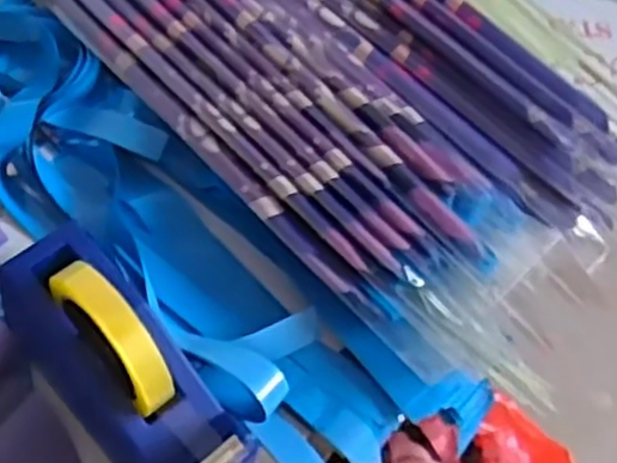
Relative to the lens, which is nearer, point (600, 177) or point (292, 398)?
point (292, 398)

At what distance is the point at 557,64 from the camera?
88.9 cm

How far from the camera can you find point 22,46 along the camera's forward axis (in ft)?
2.440

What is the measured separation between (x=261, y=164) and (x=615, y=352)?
0.721m

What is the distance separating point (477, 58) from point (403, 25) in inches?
2.96

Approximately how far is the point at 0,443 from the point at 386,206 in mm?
330

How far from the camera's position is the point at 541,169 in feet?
2.482

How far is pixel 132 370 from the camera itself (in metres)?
0.511

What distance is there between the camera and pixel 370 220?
0.652 metres

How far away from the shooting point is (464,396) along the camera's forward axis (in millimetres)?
661

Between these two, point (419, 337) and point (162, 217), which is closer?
point (419, 337)

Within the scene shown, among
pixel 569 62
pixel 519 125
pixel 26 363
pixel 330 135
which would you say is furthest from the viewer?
pixel 569 62

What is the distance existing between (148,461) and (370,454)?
18.1 cm

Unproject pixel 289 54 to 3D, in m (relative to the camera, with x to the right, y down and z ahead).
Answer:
(-0.016, -0.153, 0.726)

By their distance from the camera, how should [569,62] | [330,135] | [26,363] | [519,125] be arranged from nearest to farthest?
1. [26,363]
2. [330,135]
3. [519,125]
4. [569,62]

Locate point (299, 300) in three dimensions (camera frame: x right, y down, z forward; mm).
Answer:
(-8, 54, 675)

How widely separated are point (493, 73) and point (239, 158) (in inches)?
10.30

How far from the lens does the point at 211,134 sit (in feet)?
2.258

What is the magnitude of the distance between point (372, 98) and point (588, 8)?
0.372 m

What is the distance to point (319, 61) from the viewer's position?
0.726 meters

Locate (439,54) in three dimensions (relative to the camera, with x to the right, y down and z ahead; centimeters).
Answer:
(12.1, -16.5, 79.2)

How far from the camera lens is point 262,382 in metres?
0.607

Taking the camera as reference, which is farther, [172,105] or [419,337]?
[172,105]
